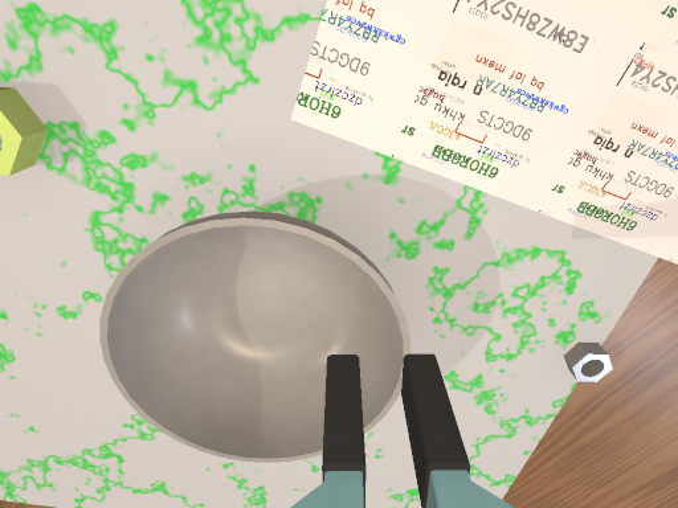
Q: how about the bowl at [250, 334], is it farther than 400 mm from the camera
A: No
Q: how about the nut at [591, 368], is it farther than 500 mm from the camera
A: No
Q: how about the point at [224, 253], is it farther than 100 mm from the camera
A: Yes
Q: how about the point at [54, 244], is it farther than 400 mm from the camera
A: No
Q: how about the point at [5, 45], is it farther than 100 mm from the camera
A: Yes
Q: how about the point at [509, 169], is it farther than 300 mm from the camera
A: No
